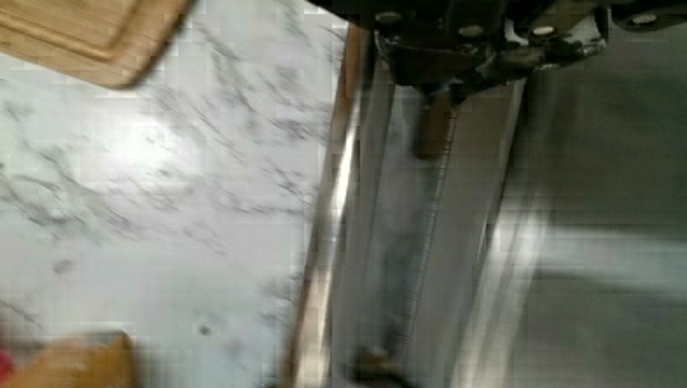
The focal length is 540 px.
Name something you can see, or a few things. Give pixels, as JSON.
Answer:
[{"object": "handle bar", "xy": [404, 249]}]

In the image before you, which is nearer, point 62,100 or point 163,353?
point 62,100

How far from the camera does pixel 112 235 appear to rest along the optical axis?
0.372 metres

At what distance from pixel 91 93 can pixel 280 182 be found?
13.8cm

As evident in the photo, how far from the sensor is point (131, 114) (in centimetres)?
36.7

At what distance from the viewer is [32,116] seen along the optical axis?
1.176 ft

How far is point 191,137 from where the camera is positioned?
1.226 ft

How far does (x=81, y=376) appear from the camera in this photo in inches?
12.07

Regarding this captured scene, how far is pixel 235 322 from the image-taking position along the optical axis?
0.388m

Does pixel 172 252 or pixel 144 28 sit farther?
pixel 172 252

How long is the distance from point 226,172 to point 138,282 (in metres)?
0.097

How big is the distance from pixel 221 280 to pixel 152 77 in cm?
14.7

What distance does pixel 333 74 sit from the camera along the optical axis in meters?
0.381

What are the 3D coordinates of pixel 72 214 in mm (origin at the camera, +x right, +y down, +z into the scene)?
(-183, 14, 367)

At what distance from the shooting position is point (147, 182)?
0.372m

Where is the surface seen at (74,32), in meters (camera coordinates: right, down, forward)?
(-0.169, -0.102, 0.340)

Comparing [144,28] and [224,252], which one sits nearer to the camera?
[144,28]

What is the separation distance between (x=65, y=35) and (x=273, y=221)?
17.8cm
